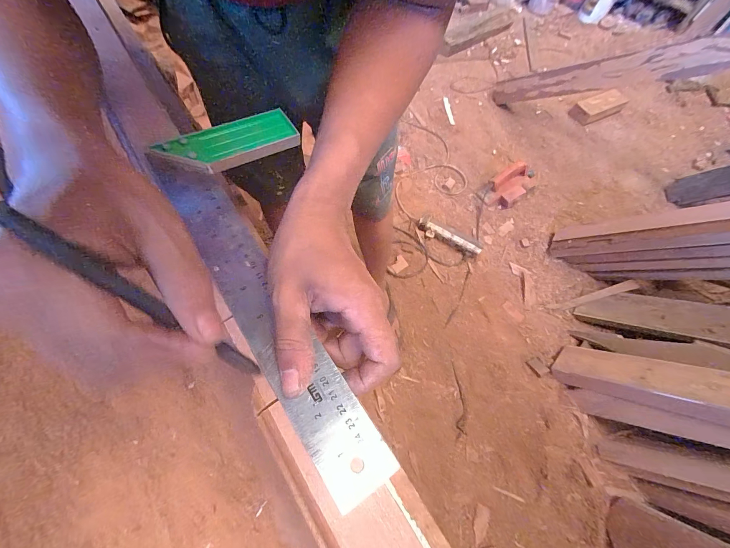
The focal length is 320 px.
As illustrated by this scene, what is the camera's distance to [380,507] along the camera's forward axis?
177 mm

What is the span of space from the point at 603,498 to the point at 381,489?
1.054 m

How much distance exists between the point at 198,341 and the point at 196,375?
7.64 inches

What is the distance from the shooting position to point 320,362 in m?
0.209

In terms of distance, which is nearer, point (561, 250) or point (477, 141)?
point (561, 250)

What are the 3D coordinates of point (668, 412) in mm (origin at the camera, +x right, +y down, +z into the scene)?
(764, 349, 815)

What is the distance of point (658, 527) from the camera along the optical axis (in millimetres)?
813

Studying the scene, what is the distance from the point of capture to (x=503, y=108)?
194.0cm

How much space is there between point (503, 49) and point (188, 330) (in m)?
2.897

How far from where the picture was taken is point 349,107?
0.256 metres

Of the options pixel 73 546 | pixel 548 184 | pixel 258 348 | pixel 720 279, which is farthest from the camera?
pixel 548 184

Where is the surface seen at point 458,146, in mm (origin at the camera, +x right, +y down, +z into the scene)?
(488, -667, 1693)

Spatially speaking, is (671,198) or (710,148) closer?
(671,198)

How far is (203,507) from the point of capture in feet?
0.858

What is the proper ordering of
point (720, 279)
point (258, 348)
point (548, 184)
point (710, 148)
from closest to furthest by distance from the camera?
point (258, 348) → point (720, 279) → point (548, 184) → point (710, 148)

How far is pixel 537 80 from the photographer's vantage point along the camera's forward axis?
176.4 centimetres

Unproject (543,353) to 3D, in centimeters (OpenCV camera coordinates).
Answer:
(58.0, 25.7, 105.3)

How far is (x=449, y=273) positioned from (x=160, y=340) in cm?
111.8

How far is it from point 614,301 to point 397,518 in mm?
1337

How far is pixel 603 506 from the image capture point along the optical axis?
2.845ft

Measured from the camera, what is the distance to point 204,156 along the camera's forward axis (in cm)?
27.3

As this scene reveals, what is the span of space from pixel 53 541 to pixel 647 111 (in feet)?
9.886

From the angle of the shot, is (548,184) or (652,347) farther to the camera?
(548,184)
